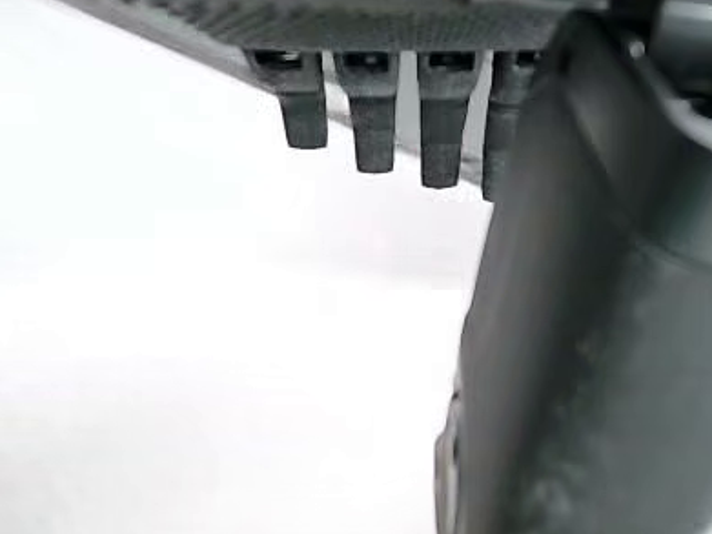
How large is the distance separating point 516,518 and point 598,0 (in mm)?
65

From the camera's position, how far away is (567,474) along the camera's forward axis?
6.9cm

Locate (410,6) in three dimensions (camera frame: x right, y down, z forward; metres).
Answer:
(0.007, -0.031, 0.063)

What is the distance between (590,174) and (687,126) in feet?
0.033

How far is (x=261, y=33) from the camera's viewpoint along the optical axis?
7.8 cm

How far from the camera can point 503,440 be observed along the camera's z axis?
75mm

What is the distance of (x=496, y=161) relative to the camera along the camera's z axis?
0.130m

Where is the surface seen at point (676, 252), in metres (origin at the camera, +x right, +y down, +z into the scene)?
(0.030, -0.001, 0.049)

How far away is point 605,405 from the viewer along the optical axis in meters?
0.061

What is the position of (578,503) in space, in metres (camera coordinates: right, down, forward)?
(0.028, 0.030, 0.070)

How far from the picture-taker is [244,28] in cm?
7.5

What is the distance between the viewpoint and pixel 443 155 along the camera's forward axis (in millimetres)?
152

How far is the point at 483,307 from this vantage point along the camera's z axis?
0.076 metres

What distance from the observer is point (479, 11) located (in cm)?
6.3
